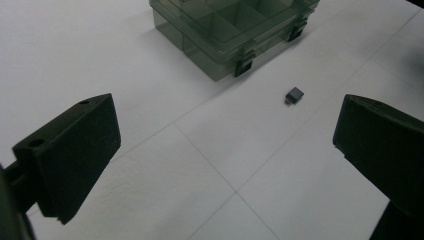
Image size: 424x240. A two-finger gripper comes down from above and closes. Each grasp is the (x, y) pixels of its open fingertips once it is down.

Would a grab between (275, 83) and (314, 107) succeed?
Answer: Yes

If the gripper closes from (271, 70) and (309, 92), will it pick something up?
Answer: No

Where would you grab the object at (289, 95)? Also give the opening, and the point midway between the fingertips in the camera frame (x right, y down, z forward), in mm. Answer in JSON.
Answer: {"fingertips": [[281, 87], [305, 106]], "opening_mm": 36, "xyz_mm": [99, -28, 265]}

